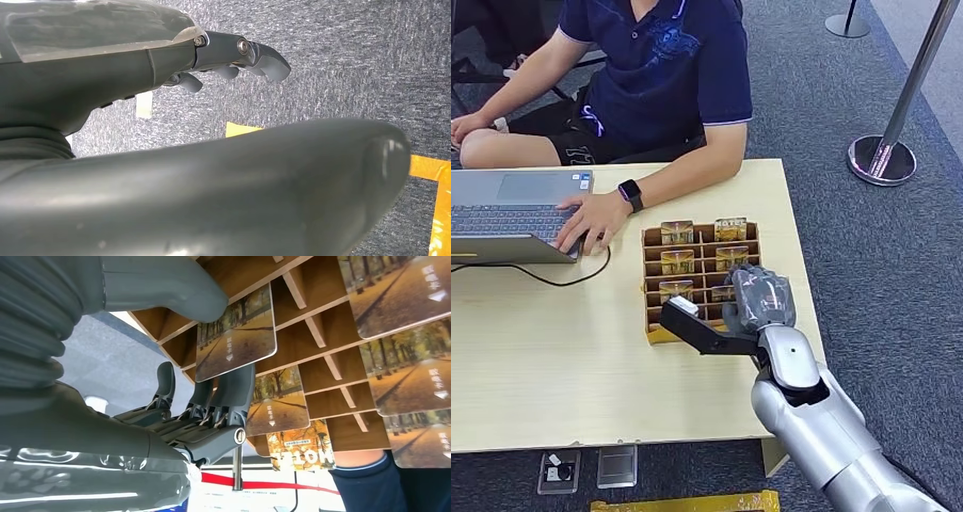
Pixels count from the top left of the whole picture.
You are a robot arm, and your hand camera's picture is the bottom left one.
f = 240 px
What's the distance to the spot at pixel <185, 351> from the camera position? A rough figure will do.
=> 0.19 meters
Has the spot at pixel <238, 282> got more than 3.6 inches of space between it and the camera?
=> yes
